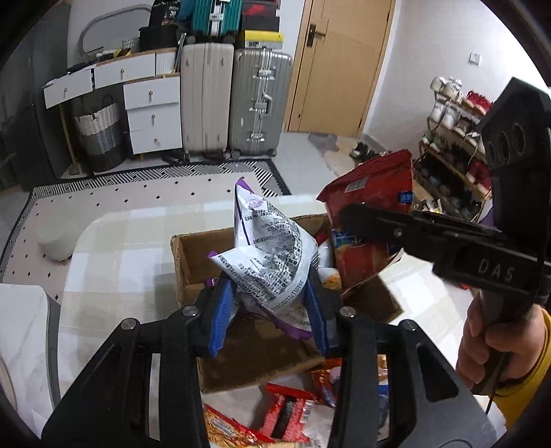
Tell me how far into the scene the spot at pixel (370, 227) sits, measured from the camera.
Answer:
The camera is 5.5 in from the spot at pixel (370, 227).
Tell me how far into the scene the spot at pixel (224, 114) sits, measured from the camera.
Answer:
The camera is 51.4 in from the spot at pixel (224, 114).
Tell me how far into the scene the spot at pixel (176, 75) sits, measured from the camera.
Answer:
The camera is 39.4 in from the spot at pixel (176, 75).
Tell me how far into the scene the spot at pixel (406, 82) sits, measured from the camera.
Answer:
The camera is 58.9 in from the spot at pixel (406, 82).
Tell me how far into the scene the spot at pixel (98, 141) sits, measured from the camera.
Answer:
The camera is 41.8 in from the spot at pixel (98, 141).
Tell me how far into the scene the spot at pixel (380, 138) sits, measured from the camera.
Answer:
The camera is 82.6 in from the spot at pixel (380, 138).
